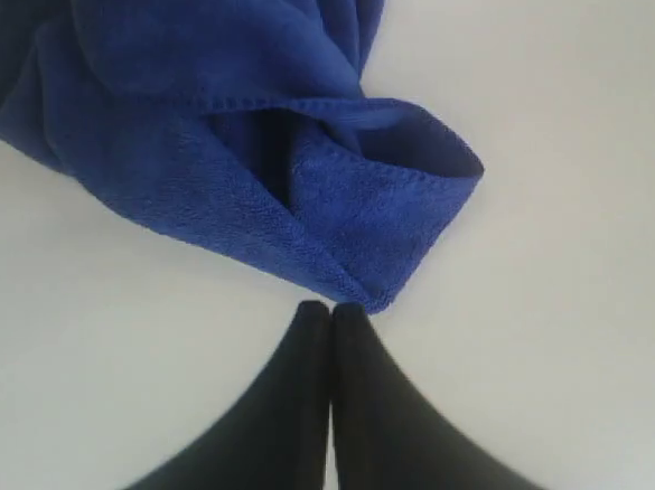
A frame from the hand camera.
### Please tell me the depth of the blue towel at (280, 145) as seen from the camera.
234mm

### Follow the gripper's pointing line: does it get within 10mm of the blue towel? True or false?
false

